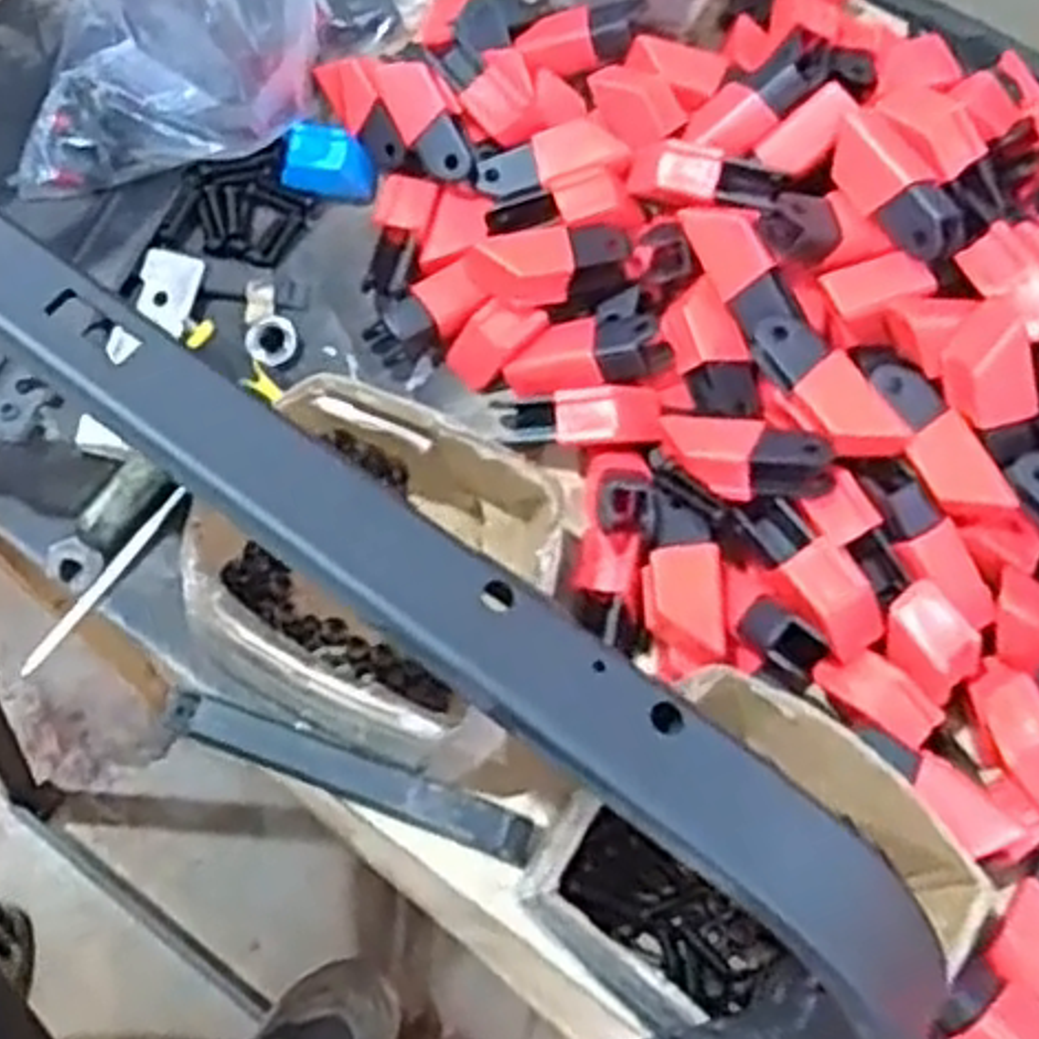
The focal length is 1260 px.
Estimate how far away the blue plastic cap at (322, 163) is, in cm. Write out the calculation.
Opposite edges: (280, 172), (376, 172)
Physical span ≈ 5.5 cm
Span in the image = 376 − 280 = 96 px
Depth = focal length × physical span ÷ span in the image = 1260 × 5.5 ÷ 96 = 72.2 cm
